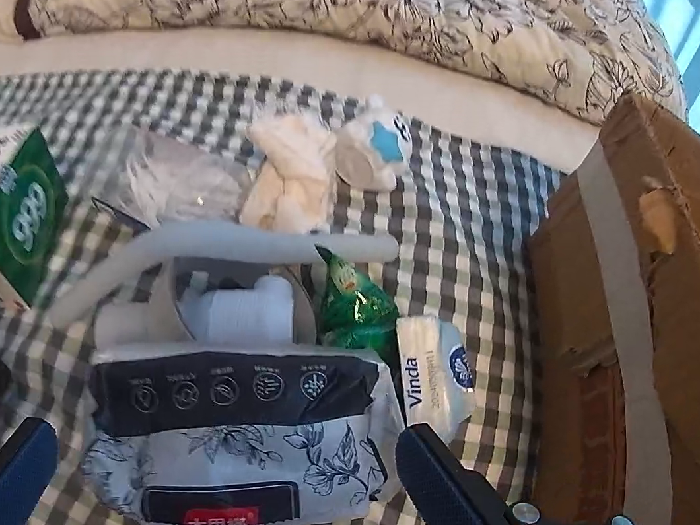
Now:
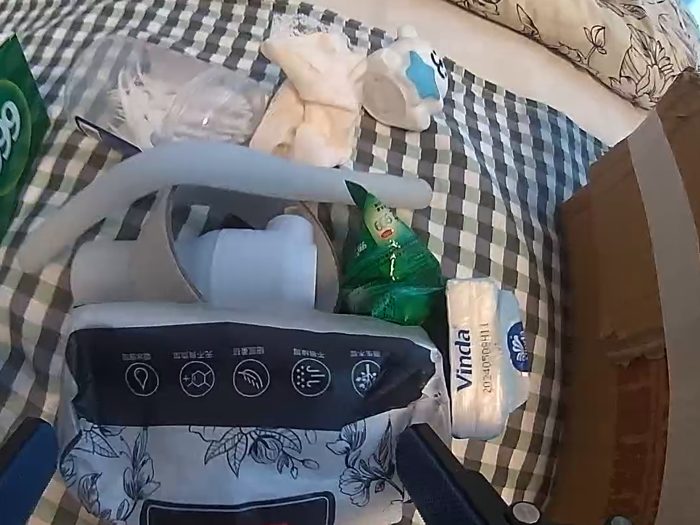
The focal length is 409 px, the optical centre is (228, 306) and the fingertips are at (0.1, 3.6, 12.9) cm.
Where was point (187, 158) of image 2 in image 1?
[187, 234]
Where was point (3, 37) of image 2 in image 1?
[28, 128]
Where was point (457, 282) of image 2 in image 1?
[405, 320]
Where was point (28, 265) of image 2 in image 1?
[57, 323]
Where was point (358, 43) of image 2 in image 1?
[333, 115]
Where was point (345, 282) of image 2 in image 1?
[320, 329]
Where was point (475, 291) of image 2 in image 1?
[420, 325]
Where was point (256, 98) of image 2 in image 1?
[243, 176]
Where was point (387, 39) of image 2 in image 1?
[359, 107]
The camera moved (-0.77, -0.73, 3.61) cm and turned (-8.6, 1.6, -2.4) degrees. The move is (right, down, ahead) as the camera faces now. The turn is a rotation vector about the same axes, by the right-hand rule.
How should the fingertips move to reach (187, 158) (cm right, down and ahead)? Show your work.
Match in image 1: (187, 234)
Lens distortion: small
Without the rotation = (187, 234) rotated by (8.6, -1.6, 2.4) degrees = (178, 166)
Disparity in x = 178 - 187 = -9 px, too small to triangulate
Estimated depth ≈ 14.1 cm
Right of the camera ≈ -1.5 cm
Down from the camera ≈ -5.3 cm
From the fingertips = (right, down, depth) - fingertips = (-1.5, -5.3, 14.1) - (0.1, 3.6, 12.9) = (-1.6, -8.9, 1.2) cm
If I closed now, would that point be between the fingertips? no
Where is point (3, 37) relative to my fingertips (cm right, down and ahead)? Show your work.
Match in image 1: (28, 128)
Lens distortion: too large to triangulate
Estimated depth ≈ 14.5 cm
Right of the camera ≈ -11.0 cm
Down from the camera ≈ -13.1 cm
From the fingertips = (right, down, depth) - fingertips = (-11.0, -13.1, 14.5) - (0.1, 3.6, 12.9) = (-11.1, -16.7, 1.6) cm
If I closed now, would that point be between the fingertips? no
